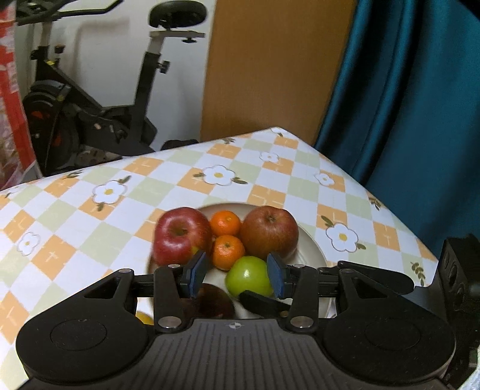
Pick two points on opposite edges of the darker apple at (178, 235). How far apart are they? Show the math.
True size ≈ 5.6 cm
Opposite edges: (154, 237), (212, 234)
Apparent size = sqrt((212 - 154)^2 + (237 - 234)^2) = 58 px
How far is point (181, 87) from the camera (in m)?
0.989
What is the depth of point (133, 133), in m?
0.865
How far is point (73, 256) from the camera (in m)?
0.215
